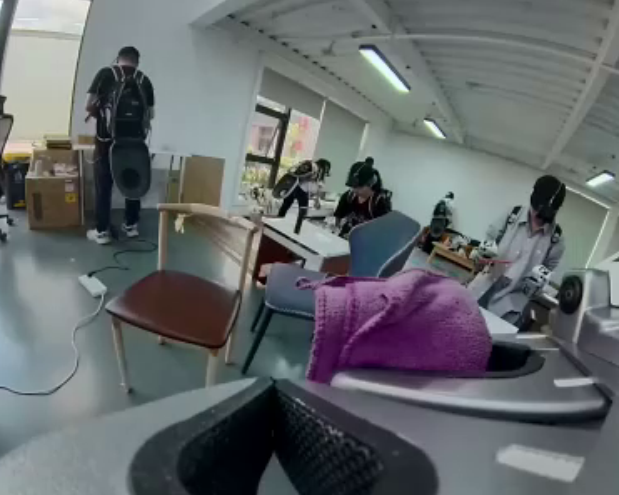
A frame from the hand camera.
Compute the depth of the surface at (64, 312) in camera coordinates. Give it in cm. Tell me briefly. Relative to the camera, the surface at (64, 312) sits at a depth of 88.5 centimeters.
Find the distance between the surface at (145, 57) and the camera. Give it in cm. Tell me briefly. The depth of the surface at (145, 57) is 205.6 centimeters.
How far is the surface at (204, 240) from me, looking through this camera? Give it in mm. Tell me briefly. Looking through the camera, the surface at (204, 240) is about 2245 millimeters away.
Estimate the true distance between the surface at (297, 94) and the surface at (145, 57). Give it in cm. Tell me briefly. The distance separating the surface at (297, 94) and the surface at (145, 57) is roughly 253.9 centimeters.
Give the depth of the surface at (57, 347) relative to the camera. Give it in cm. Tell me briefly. The surface at (57, 347) lies at roughly 71.0 centimeters from the camera.
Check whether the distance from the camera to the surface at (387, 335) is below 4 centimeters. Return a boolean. False
